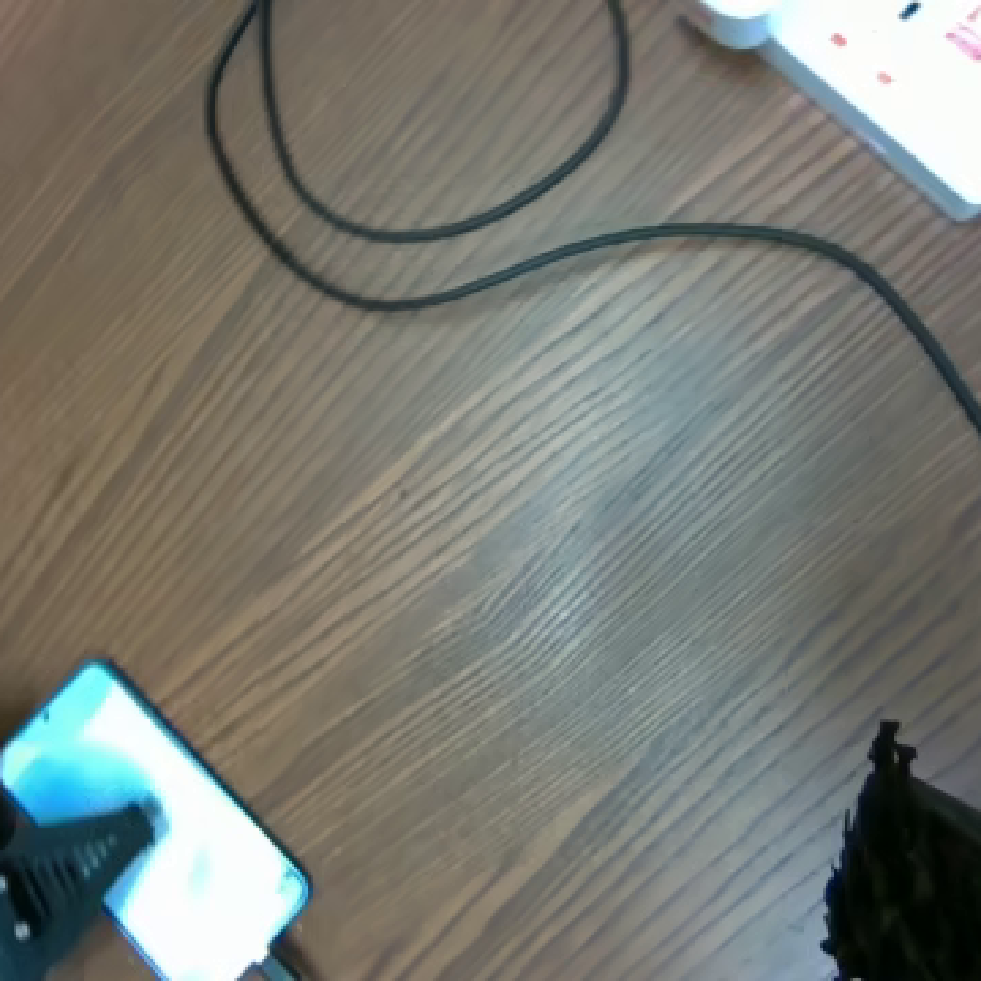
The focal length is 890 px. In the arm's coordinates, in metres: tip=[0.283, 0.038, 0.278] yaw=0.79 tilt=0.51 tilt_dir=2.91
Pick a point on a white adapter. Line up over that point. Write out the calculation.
White adapter: at (957, 80)
Where the gripper would land: (621, 569)
Error right in the image ≈ 0.119 m
Error up in the image ≈ 0.183 m
Image right, in the arm's axes = (cos(yaw), sin(yaw)) = (cos(0.79), sin(0.79)) = (0.704, 0.710)
Image up, in the arm's axes = (-sin(yaw), cos(yaw)) = (-0.710, 0.704)
Move = error right × image right + error up × image up = 0.119 × (0.704, 0.710) + 0.183 × (-0.710, 0.704) = (-0.046, 0.213) m
Goal = tip + move = (0.283, 0.038) + (-0.046, 0.213) = (0.237, 0.251) m
Distance to move = √((-0.046)² + 0.213²) = 0.218 m
Lined up to begin with (within 0.02 m)? 0.218 ≥ 0.02, so no
